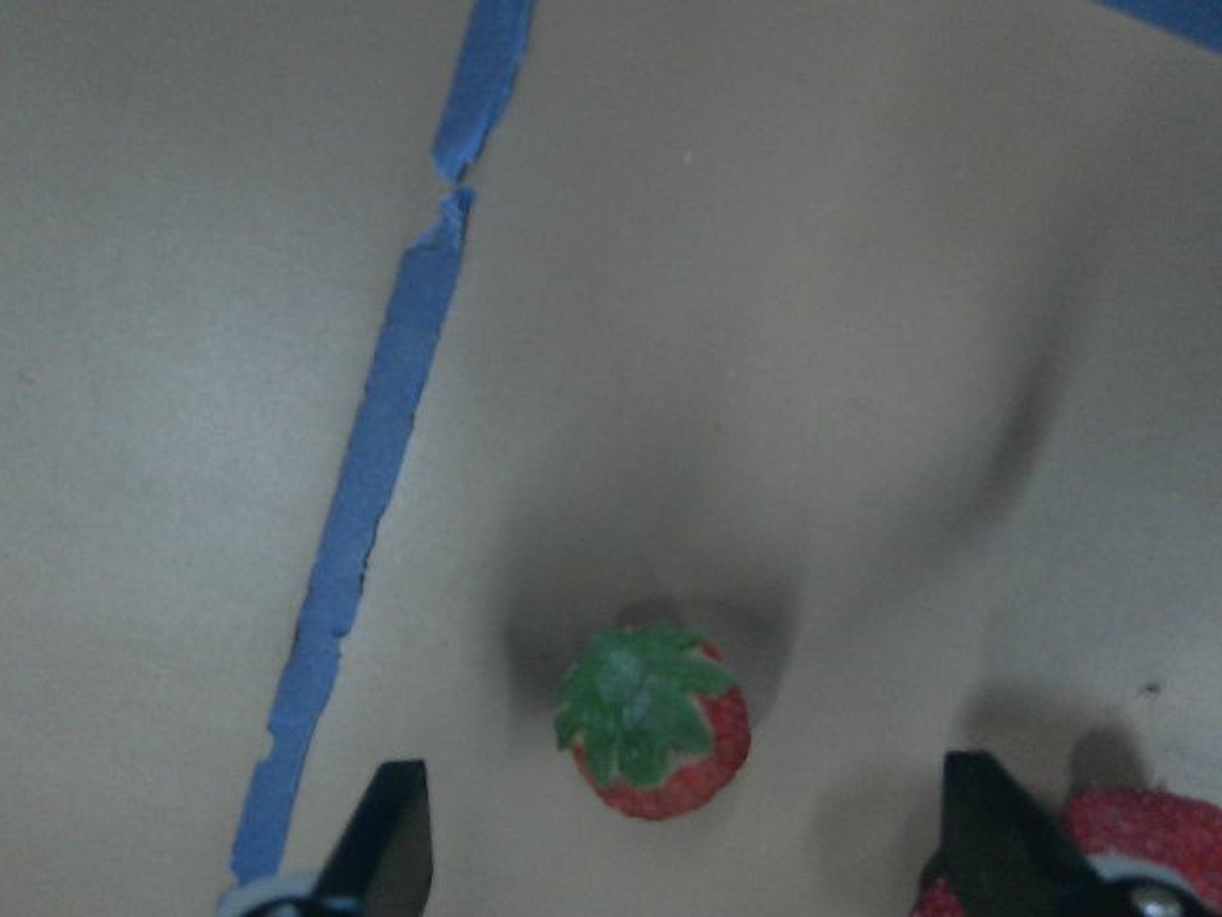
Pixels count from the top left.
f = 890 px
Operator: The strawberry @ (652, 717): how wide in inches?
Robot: 1.1 inches
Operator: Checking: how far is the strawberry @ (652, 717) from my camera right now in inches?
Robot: 5.5 inches
